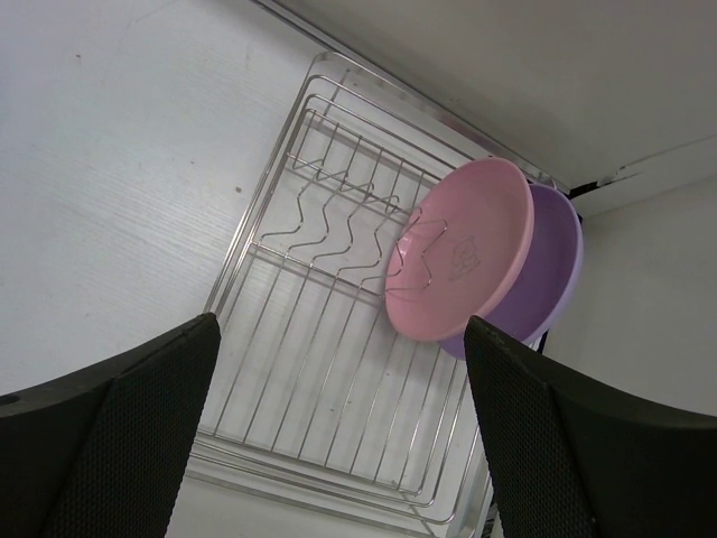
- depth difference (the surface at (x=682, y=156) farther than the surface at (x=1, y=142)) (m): 0.096
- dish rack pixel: (x=280, y=252)
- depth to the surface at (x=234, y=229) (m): 0.480
